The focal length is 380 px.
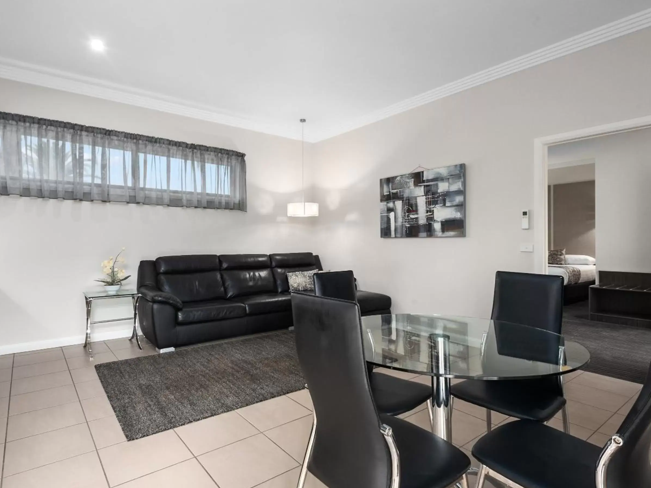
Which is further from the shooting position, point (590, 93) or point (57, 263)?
point (57, 263)

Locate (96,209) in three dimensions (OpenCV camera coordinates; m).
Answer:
(-2.64, -0.40, 4.26)

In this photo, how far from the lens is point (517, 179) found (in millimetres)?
3760

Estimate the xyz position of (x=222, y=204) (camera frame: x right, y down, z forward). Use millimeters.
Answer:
(-1428, -541, 5187)

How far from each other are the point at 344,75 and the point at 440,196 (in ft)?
5.61

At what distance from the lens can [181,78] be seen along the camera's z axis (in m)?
4.04

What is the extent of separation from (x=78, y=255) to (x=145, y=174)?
1192 millimetres

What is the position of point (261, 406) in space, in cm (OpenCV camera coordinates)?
(-46, 115, 269)

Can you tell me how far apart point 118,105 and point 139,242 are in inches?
64.6

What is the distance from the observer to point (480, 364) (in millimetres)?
1668

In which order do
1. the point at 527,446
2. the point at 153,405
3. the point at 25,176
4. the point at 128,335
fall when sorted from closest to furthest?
the point at 527,446, the point at 153,405, the point at 25,176, the point at 128,335

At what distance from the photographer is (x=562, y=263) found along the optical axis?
7.66 metres

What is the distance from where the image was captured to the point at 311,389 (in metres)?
1.33

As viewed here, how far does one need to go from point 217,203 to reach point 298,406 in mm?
3243

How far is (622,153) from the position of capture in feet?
19.5

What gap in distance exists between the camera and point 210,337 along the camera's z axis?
415 cm

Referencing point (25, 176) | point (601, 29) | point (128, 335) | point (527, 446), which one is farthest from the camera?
point (128, 335)

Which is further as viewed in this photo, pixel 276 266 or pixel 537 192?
pixel 276 266

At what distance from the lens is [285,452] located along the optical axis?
2.11 metres

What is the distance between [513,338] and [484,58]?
284 cm

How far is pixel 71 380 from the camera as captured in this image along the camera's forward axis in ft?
10.1

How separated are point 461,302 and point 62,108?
15.9 ft

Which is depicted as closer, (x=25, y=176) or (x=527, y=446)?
(x=527, y=446)
